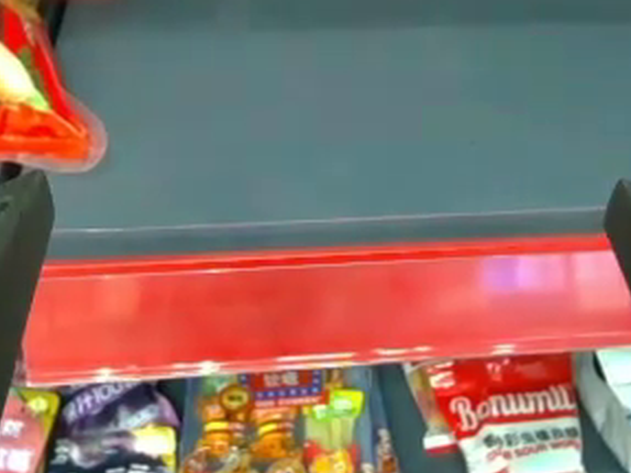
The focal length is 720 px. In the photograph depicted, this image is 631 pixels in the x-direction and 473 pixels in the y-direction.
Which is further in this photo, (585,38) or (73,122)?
(585,38)

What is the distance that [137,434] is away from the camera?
58.7cm

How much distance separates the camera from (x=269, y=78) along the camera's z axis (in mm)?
290

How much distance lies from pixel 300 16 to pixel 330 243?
0.466ft

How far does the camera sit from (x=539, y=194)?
24.4 centimetres

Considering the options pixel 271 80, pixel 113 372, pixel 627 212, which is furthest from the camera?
pixel 271 80

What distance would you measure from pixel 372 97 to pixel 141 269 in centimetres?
11.8

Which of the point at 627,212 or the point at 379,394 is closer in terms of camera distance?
the point at 627,212

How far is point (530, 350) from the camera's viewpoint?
250 millimetres

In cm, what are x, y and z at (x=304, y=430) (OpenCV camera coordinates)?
(-0.9, 15.4, 57.5)

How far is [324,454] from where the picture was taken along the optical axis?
1.848 ft

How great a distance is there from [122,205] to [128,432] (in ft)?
1.328

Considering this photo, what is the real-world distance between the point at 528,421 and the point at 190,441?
0.275 metres

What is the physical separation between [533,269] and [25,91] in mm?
178

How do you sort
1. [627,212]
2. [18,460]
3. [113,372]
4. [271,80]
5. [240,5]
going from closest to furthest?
[627,212] < [113,372] < [271,80] < [240,5] < [18,460]

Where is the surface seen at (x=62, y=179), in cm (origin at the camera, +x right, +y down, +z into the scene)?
(-8.6, -1.9, 24.1)

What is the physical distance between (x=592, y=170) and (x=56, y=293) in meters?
0.184

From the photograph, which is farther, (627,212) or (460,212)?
(460,212)

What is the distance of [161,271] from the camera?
8.57 inches

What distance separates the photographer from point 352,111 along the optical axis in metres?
0.276

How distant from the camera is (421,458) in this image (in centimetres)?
59.7

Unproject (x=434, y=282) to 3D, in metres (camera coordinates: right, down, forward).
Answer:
(0.037, 0.015, 0.231)

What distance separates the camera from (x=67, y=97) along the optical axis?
0.256m
